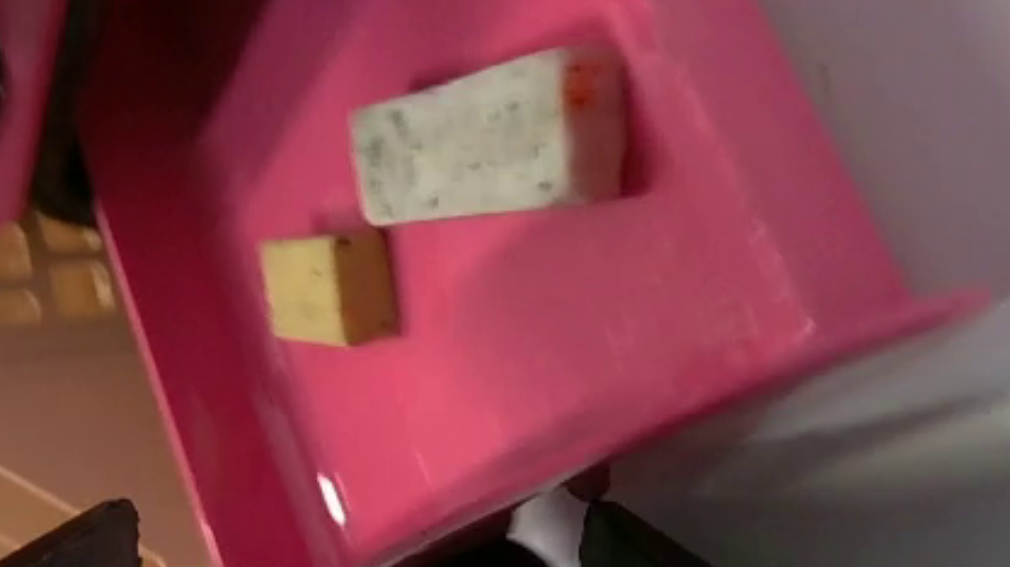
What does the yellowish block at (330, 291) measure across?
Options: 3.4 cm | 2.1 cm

2.1 cm

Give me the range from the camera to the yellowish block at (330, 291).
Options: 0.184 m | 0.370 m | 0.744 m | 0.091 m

0.184 m

